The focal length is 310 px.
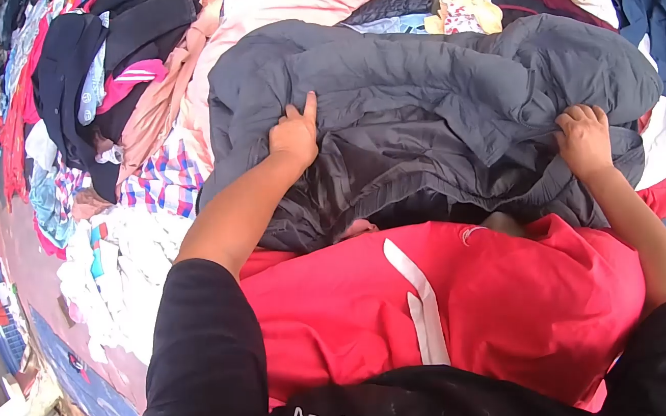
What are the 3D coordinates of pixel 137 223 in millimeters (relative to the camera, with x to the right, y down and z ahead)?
(-765, 49, 1042)

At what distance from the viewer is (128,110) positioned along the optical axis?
811 mm

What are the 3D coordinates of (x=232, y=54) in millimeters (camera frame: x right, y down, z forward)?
(-232, -334, 603)

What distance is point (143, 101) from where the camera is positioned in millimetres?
804

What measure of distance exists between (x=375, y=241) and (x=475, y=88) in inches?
13.16

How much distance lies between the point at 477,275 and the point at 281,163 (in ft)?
1.114

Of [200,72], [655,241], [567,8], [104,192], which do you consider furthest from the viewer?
[104,192]

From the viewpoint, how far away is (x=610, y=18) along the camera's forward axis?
346 millimetres

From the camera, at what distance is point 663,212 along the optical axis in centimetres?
49.0

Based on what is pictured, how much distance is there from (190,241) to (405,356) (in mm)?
325

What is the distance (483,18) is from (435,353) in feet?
2.173

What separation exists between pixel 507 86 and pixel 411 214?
0.328 meters

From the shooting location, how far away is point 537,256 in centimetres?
31.4

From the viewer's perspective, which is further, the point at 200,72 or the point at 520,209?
the point at 200,72

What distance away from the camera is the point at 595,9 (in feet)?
1.172

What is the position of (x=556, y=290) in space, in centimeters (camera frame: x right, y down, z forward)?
(25.2, 9.5, 28.3)

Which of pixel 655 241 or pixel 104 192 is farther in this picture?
pixel 104 192

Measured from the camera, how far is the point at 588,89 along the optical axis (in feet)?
1.265

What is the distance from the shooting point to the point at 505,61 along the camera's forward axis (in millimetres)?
451

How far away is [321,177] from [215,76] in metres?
0.340

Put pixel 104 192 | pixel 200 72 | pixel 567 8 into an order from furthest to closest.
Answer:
pixel 104 192 > pixel 200 72 > pixel 567 8

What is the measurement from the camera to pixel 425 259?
524 mm
